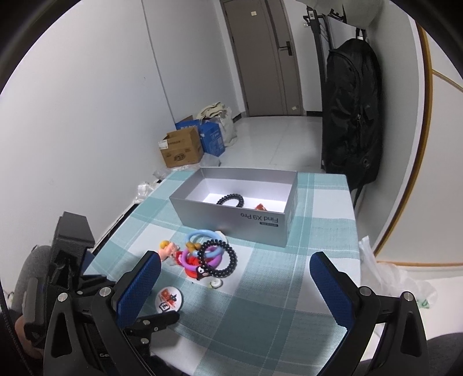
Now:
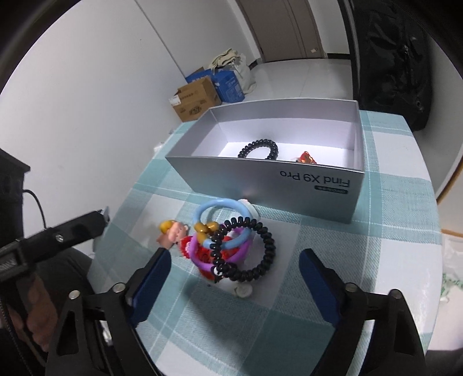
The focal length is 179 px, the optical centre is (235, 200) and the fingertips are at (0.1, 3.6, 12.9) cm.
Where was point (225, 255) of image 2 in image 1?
[205, 262]
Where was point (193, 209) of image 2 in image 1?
[182, 236]
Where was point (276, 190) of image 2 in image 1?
[238, 225]
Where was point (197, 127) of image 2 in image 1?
[191, 179]
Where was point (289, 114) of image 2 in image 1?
[253, 178]
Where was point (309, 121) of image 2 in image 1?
[265, 183]
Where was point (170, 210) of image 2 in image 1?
[164, 235]
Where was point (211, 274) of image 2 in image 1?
[196, 273]
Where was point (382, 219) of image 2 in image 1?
[308, 245]
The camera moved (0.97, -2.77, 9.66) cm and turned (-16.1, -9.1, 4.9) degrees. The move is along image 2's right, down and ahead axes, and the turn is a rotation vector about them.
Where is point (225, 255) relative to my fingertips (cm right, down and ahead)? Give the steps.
Same point in image 1: (205, 262)
Lens distortion: small
Without the rotation = (205, 262) rotated by (16.1, 9.1, -4.9) degrees = (238, 210)
Shift in y = 210 − 255 = -45 px
Pixels from centre = 210 − 200 = 10 px
Depth = (focal length × move down − pixels from centre × move ahead) ÷ shift = (179 × (-2.77) − 10 × 9.66) ÷ (-45) = (-495.83 − 96.6) ÷ (-45) = -592.43 ÷ (-45) = 13.2 cm
Right of the camera ≈ -0.8 cm
Down from the camera ≈ 4.2 cm
From the fingertips = (right, down, depth) − fingertips = (-0.8, 4.2, 13.2) − (0.1, 3.6, 12.9) = (-0.9, 0.6, 0.3) cm
Between the fingers? yes
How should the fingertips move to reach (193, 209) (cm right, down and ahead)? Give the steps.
Same point in image 1: (182, 236)
Lens distortion: too large to triangulate
Depth ≈ 20.7 cm
Right of the camera = (x − centre x) × depth ÷ focal length = (193 − 235) × 20.7 ÷ 179 = -4.9 cm
Down from the camera = (y − centre y) × depth ÷ focal length = (209 − 200) × 20.7 ÷ 179 = 1.0 cm
From the fingertips = (right, down, depth) − fingertips = (-4.9, 1.0, 20.7) − (0.1, 3.6, 12.9) = (-5.0, -2.6, 7.8) cm
Between the fingers? no
